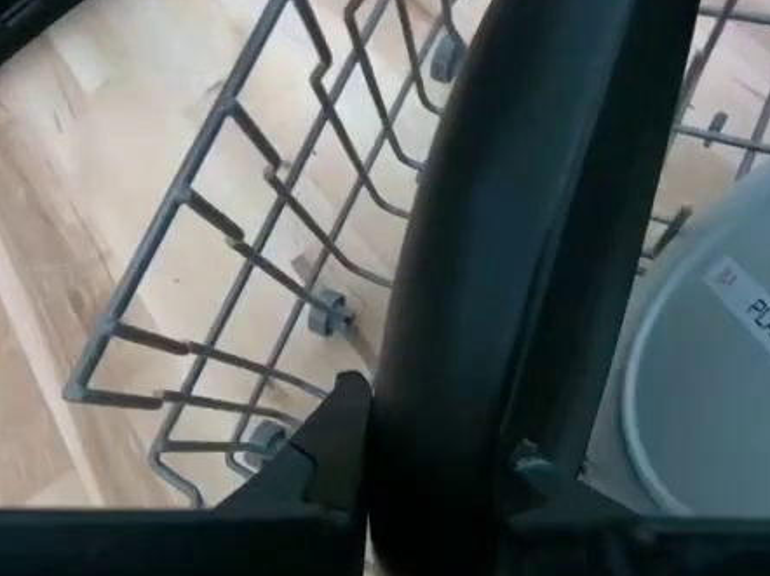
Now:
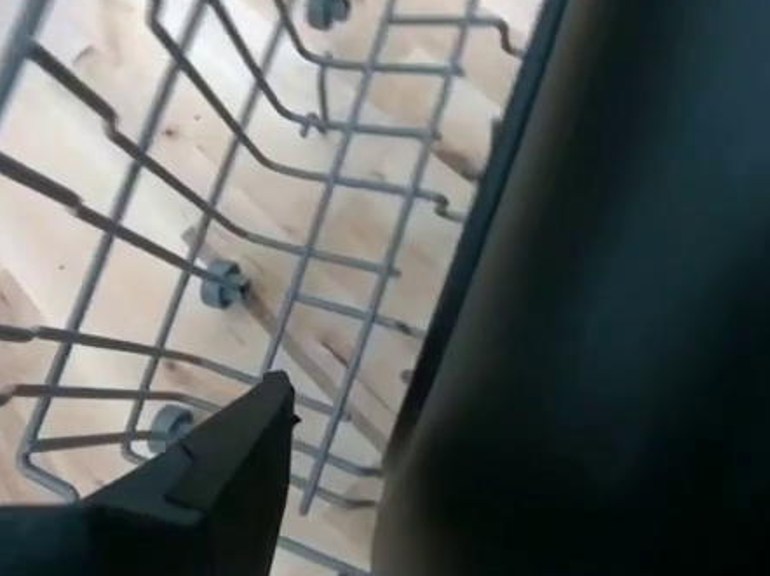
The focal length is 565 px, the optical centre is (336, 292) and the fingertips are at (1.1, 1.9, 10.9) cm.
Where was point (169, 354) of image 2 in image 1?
[277, 374]
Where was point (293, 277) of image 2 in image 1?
[389, 312]
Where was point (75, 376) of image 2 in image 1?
[202, 387]
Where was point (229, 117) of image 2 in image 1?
[358, 161]
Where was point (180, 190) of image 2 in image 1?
[310, 226]
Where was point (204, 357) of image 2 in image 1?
[304, 380]
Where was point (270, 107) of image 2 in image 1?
[392, 153]
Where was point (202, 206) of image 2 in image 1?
[324, 240]
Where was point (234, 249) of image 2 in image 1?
[340, 282]
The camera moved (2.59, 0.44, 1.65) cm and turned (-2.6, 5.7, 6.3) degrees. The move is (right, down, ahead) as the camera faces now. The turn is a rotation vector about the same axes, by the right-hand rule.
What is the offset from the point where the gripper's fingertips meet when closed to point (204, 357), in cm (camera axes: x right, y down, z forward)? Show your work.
Match in image 1: (304, 380)
Lens distortion: small
Corrected for the turn = (304, 380) rotated by (2.6, -5.7, -6.3) degrees = (256, 361)
Shift in x = 256 - 204 = 52 px
Pixels from centre = 256 - 336 = -80 px
Depth = (focal length * move right - pixels from centre * move ahead) / shift = (565 * 2.59 - (-80) * 1.65) / 52 = (1463.35 - (-132)) / 52 = 1595.35 / 52 = 30.7 cm
Right of the camera = (x - centre x) * depth / focal length = (204 - 336) * 30.7 / 565 = -7.2 cm
Down from the camera = (y - centre y) * depth / focal length = (357 - 292) * 30.7 / 565 = 3.5 cm
Offset = (right, down, depth) - fingertips = (-7.2, 3.5, 30.7) - (1.1, 1.9, 10.9) = (-8.3, 1.6, 19.8) cm
Between the fingers? no
